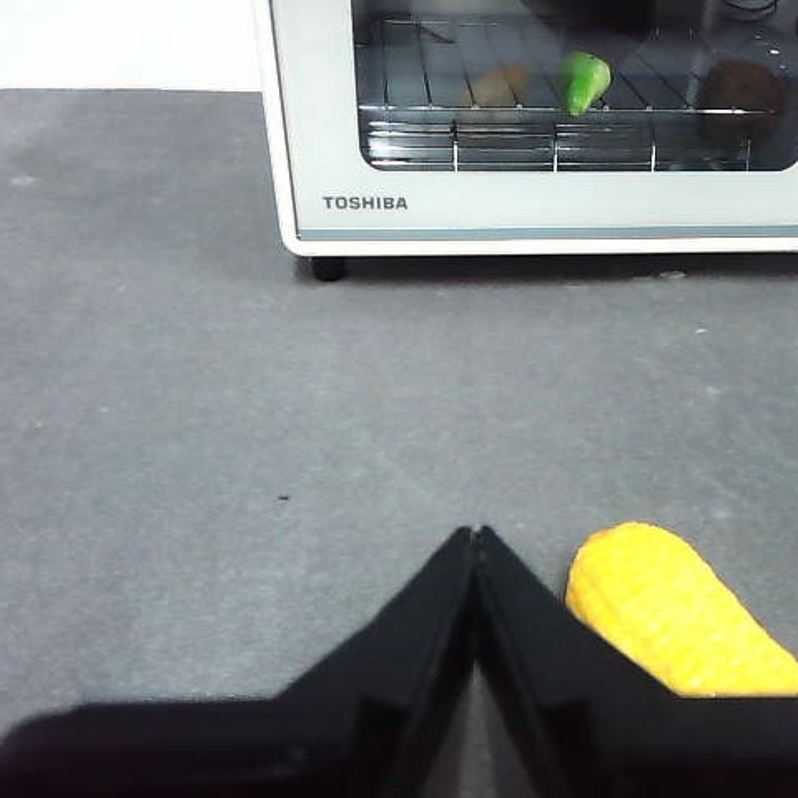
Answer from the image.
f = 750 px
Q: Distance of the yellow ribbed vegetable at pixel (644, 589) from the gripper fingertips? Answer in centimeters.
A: 9.8
